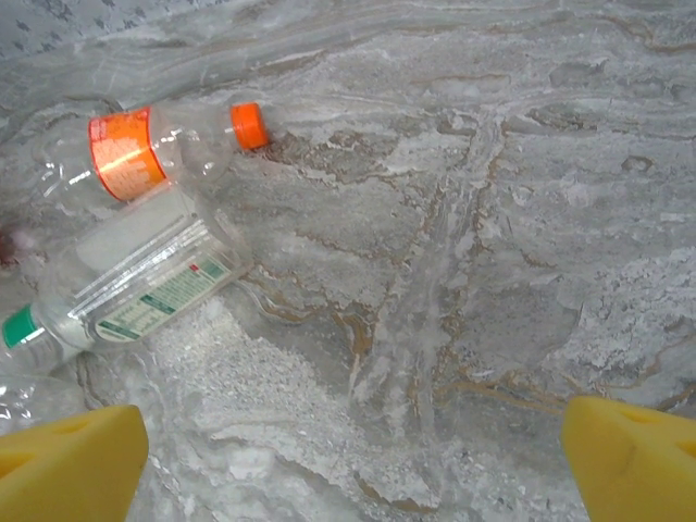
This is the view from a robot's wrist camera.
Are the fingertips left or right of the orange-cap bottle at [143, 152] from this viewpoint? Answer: Right.
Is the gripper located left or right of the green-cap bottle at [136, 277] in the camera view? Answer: Right.
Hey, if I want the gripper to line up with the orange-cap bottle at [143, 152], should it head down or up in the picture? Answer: Up.
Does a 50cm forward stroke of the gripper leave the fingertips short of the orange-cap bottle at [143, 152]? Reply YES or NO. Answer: NO.
